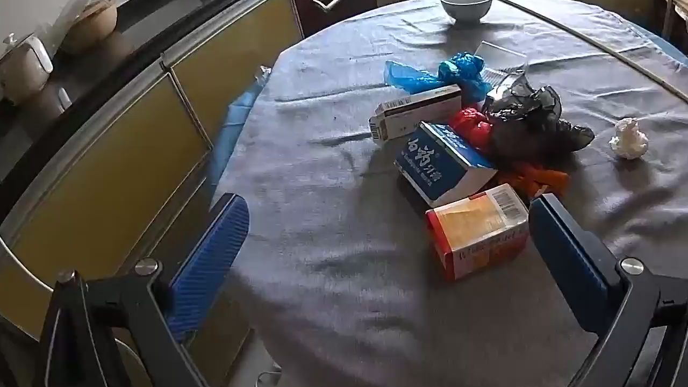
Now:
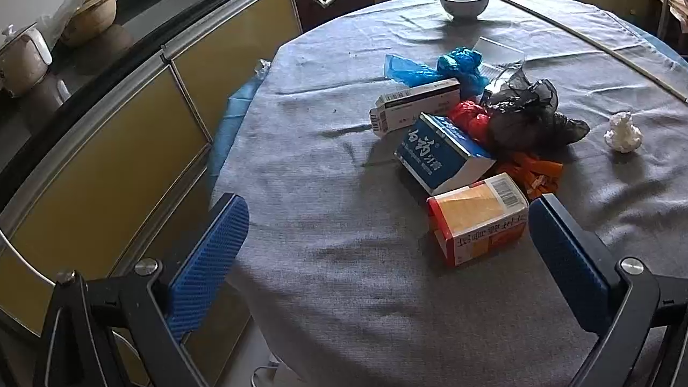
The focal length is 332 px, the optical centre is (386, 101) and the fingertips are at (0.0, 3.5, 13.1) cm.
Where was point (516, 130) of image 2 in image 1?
[518, 139]
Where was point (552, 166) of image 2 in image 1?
[556, 176]
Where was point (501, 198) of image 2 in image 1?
[502, 210]
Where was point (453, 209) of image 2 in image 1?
[453, 222]
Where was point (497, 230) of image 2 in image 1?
[498, 243]
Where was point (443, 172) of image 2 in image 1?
[443, 183]
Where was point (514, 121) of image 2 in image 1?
[516, 130]
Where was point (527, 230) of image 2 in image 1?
[529, 241]
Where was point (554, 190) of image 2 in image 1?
[557, 195]
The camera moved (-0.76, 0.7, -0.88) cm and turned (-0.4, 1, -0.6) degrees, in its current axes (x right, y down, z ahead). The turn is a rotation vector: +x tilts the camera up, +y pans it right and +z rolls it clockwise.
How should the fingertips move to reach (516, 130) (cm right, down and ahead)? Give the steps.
Same point in image 1: (518, 139)
Lens distortion: small
With the camera's turn undone = (518, 139) rotated by (0.4, -1, 0.6) degrees = (511, 138)
Disparity in y = 138 − 130 = 8 px, too small to triangulate
Depth ≈ 32.3 cm
Right of the camera ≈ 13.4 cm
Down from the camera ≈ 3.0 cm
Offset = (right, down, depth) − fingertips = (13.4, 3.0, 32.3) − (0.0, 3.5, 13.1) = (13.4, -0.5, 19.2) cm
Between the fingers? no
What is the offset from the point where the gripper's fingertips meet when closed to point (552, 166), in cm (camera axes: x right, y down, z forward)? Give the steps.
Same point in image 1: (556, 176)
Lens distortion: too large to triangulate
Depth ≈ 30.4 cm
Right of the camera ≈ 17.0 cm
Down from the camera ≈ 6.7 cm
Offset = (right, down, depth) − fingertips = (17.0, 6.7, 30.4) − (0.0, 3.5, 13.1) = (17.0, 3.2, 17.3) cm
Between the fingers? no
